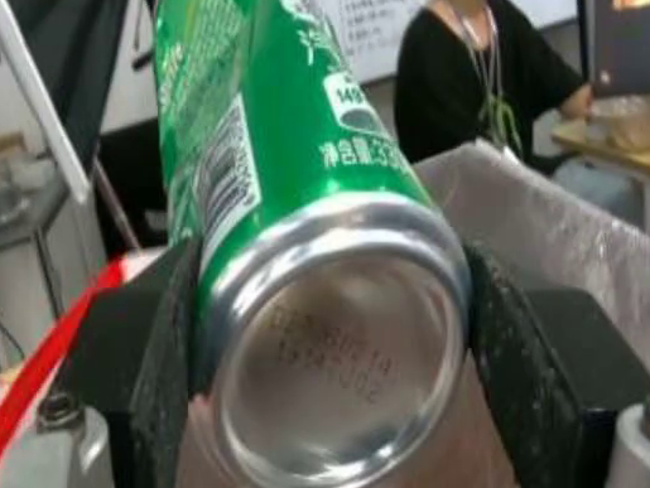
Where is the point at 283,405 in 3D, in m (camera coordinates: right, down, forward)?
(-0.009, 0.024, 0.123)

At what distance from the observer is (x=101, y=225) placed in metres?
2.472

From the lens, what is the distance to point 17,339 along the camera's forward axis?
152.9 cm

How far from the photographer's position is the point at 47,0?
3.704 ft

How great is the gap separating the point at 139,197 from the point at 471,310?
2.642 metres

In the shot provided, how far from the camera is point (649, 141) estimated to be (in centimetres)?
124.4

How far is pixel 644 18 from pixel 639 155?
0.682ft

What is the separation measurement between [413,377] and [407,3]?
2506mm

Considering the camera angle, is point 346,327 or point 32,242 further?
point 32,242

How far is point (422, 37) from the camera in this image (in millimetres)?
1708

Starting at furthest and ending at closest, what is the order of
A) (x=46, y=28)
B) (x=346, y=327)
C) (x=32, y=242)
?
1. (x=32, y=242)
2. (x=46, y=28)
3. (x=346, y=327)

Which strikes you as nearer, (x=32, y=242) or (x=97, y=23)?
(x=97, y=23)

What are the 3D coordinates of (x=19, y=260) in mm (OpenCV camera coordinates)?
(-828, 33, 1584)

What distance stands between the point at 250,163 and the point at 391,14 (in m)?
2.473

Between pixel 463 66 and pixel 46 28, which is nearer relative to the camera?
pixel 46 28

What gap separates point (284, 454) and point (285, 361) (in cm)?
1.7

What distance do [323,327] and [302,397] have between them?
1.3cm

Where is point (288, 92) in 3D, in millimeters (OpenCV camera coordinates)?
(-9, -26, 139)

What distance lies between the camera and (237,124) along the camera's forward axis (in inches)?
5.62

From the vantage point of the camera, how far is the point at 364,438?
131 millimetres

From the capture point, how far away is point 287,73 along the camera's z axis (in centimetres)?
14.5

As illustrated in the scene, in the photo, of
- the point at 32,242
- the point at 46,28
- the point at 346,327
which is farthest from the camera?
the point at 32,242

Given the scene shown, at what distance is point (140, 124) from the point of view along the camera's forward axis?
2.575 metres
